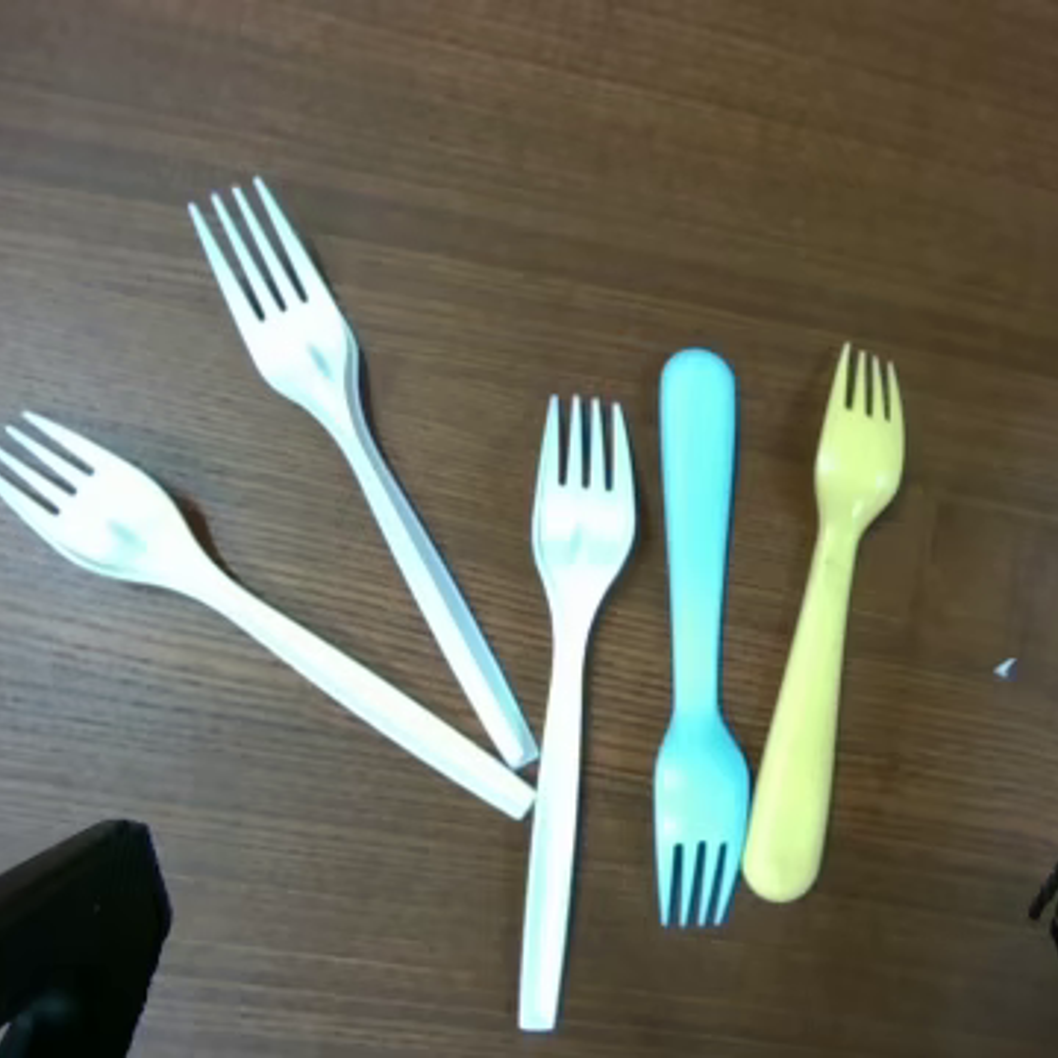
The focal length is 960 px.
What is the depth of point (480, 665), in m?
0.253
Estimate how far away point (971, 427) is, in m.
0.292
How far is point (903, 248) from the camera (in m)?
0.300
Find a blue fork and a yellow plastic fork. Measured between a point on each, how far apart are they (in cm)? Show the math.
Blue fork: at (697, 759), depth ≈ 25.1 cm
Yellow plastic fork: at (862, 439), depth ≈ 27.2 cm
Gap across the image ≈ 9.9 cm
Depth gap = 27.2 − 25.1 = 2.1 cm
Total distance = √(gap across the image² + depth gap²) = √(9.9² + 2.1²) = 10.1 cm
